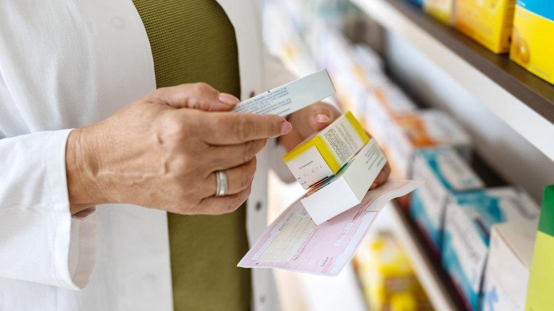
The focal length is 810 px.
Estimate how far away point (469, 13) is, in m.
0.746
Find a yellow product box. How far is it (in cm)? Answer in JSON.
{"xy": [327, 151], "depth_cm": 62.9}
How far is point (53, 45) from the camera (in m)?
0.628
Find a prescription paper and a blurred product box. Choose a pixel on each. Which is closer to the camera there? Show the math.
Prescription paper: at (321, 238), depth ≈ 62.5 cm
Blurred product box: at (438, 188), depth ≈ 83.8 cm
Depths: 62.5 < 83.8
Closer: prescription paper
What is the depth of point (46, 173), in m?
0.595
